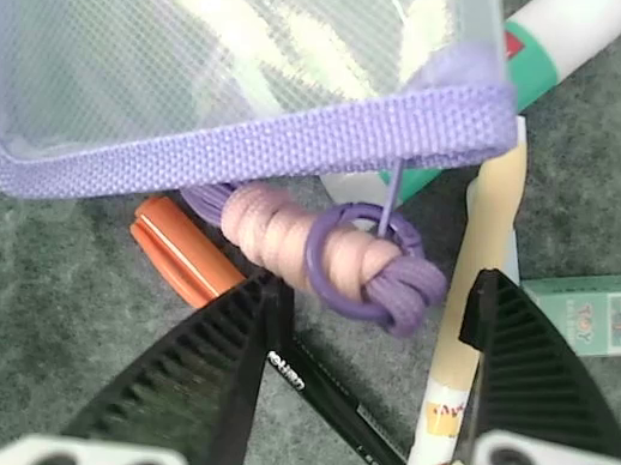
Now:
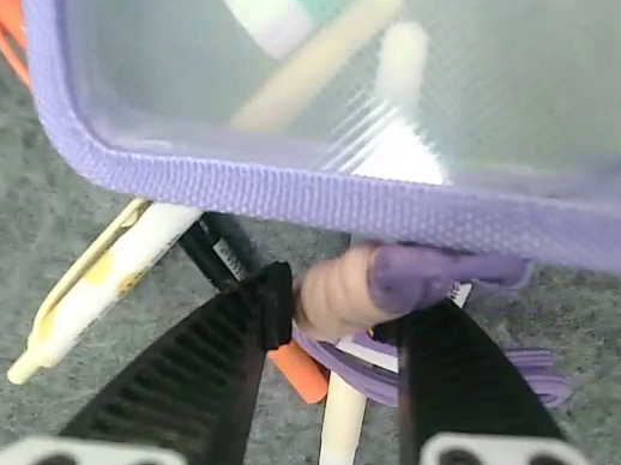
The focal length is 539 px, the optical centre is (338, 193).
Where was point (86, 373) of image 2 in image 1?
out of view
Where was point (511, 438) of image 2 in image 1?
on the gripper
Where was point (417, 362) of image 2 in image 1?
on the gripper
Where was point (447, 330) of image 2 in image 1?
on the gripper
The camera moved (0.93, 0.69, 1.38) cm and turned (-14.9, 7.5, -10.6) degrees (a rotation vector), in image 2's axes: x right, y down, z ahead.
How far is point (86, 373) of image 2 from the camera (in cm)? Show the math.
Same point in image 1: out of view, so can't triangulate
Depth ≈ 16.3 cm
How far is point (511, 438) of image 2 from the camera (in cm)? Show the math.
Same point in image 1: it moves with the camera, so can't triangulate
Depth ≈ 8.0 cm
